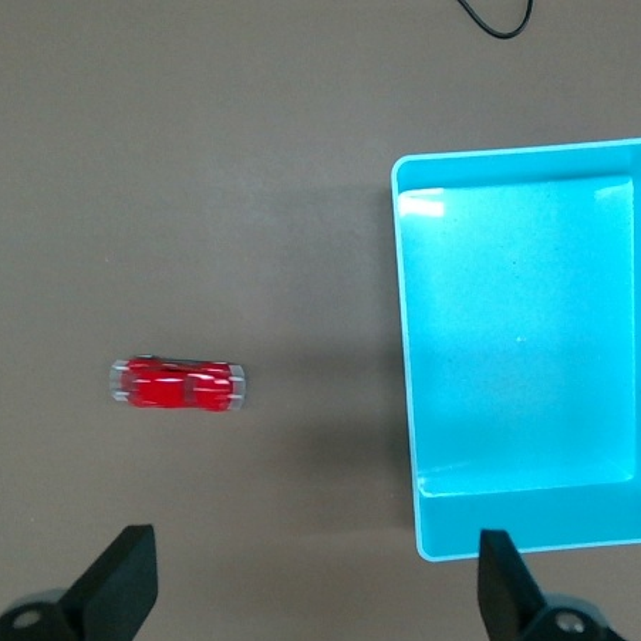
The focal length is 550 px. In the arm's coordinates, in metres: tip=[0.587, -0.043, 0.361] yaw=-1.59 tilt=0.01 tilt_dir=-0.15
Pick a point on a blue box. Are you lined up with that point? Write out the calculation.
Blue box: at (556, 263)
Where the gripper would land: (343, 367)
Error right in the image ≈ 0.201 m
Error up in the image ≈ 0.096 m
Image right, in the arm's axes = (cos(yaw), sin(yaw)) = (cos(-1.59), sin(-1.59)) = (-0.019, -1.000)
Image up, in the arm's axes = (-sin(yaw), cos(yaw)) = (1.000, -0.019)
Move = error right × image right + error up × image up = 0.201 × (-0.019, -1.000) + 0.096 × (1.000, -0.019) = (0.092, -0.203) m
Goal = tip + move = (0.587, -0.043) + (0.092, -0.203) = (0.679, -0.246) m
Distance to move = √(0.092² + (-0.203)²) = 0.223 m
Lined up (within 0.02 m)? 0.223 ≥ 0.02, so no
